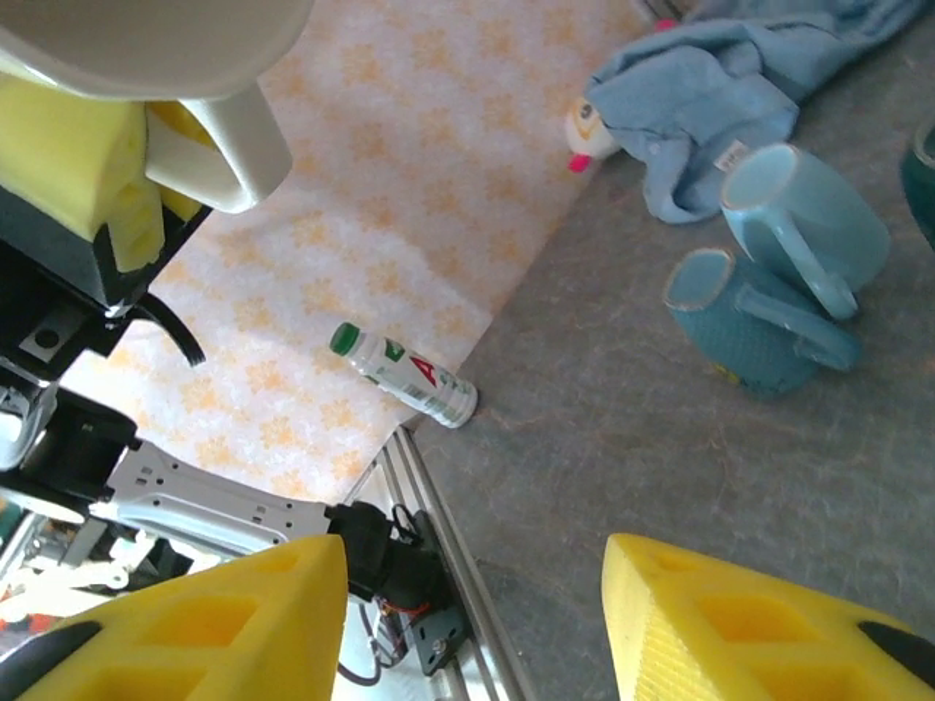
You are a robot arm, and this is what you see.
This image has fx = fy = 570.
Imagine looking back at the camera from the far side of the scene. Would the teal mug at [754, 324] be on your left or right compared to the dark green mug at [913, 186]? Right.
Which direction, right or left as seen in the image, should the teal mug at [754, 324] be nudged to get it closer to the dark green mug at [913, 186]? Right.
